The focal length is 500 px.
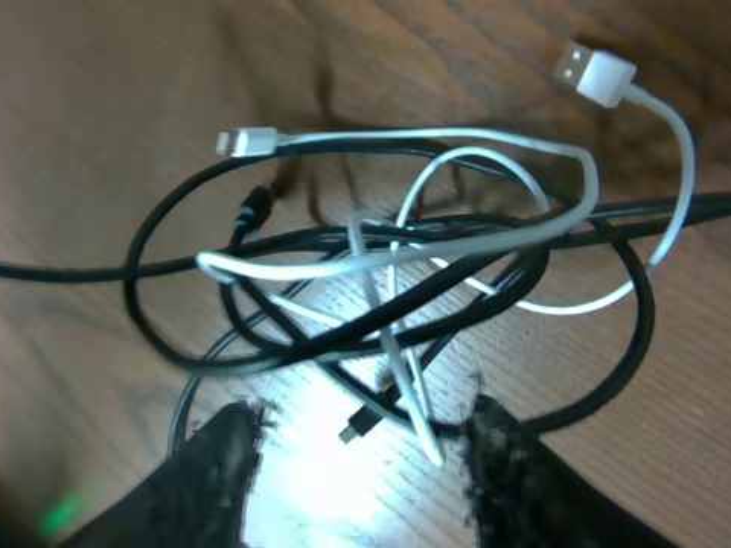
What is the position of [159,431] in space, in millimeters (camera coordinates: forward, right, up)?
(271, -115, -88)

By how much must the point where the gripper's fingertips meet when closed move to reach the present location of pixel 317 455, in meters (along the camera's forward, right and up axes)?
(0.151, -0.020, -0.056)

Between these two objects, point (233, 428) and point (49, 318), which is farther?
point (49, 318)

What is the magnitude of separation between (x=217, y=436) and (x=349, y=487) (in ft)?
0.610

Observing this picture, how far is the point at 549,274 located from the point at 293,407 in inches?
5.30

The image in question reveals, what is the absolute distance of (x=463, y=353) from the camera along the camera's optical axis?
0.703ft

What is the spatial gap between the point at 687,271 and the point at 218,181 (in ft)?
0.644

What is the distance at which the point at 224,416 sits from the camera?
8.5cm

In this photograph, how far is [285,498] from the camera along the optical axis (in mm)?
257

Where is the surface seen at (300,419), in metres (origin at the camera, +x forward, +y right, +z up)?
(0.244, -0.032, -0.072)

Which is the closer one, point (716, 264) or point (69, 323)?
point (716, 264)

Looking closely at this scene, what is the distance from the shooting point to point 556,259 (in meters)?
0.196

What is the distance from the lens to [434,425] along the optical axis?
223 millimetres

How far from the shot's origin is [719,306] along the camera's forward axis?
185 millimetres

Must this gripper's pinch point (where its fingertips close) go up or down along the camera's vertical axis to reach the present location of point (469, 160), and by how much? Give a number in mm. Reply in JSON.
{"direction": "up", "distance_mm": 79}

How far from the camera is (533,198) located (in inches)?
7.61

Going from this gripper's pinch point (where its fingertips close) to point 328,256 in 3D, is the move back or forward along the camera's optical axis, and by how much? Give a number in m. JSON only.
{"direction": "forward", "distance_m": 0.124}

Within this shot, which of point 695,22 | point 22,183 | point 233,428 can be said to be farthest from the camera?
point 22,183

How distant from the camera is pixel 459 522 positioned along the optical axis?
23.2 cm

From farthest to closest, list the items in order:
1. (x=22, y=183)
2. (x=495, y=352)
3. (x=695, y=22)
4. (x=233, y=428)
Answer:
1. (x=22, y=183)
2. (x=495, y=352)
3. (x=695, y=22)
4. (x=233, y=428)

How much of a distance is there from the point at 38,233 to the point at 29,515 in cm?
19.7

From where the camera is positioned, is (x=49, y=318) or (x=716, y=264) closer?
(x=716, y=264)

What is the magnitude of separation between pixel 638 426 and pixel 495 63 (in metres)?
0.154

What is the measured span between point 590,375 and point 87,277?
25.1cm

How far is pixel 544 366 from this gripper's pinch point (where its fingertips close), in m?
0.136

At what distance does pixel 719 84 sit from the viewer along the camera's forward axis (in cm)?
17.0

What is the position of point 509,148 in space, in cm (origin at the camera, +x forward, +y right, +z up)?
(19.2, 5.5, 4.8)
